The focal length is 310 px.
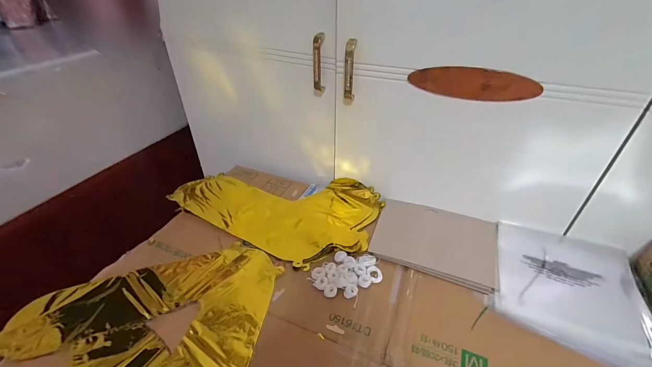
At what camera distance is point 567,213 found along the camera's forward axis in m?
0.571

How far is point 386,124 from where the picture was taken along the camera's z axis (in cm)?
75.3

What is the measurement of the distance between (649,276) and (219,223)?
0.769m

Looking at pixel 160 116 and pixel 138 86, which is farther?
pixel 160 116

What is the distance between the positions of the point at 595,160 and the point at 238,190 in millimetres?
675

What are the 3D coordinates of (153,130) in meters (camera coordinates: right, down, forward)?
(-0.621, -0.190, 1.118)

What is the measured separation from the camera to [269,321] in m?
0.459

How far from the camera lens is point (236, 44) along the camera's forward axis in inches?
28.25

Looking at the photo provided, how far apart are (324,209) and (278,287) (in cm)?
20.3

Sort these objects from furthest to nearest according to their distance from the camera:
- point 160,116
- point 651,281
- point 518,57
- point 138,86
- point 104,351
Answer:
point 160,116 → point 138,86 → point 518,57 → point 651,281 → point 104,351

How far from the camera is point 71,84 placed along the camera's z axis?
75.9cm

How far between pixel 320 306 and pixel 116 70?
2.989ft

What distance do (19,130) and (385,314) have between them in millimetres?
818

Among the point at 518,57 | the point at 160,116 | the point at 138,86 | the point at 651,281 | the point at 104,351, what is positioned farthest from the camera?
the point at 160,116

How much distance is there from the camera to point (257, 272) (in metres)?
0.525

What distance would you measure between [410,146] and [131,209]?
815 millimetres

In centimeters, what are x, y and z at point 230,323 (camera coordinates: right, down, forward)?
(-14.0, 20.5, 45.6)

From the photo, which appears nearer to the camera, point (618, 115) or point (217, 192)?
point (618, 115)

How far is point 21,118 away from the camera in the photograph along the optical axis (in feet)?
2.142

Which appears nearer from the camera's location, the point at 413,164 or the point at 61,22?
the point at 413,164

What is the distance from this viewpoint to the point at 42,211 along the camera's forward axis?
2.358 ft

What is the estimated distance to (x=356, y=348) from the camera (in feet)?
1.422

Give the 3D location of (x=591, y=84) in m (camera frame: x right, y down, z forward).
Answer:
(0.440, -0.164, 0.516)
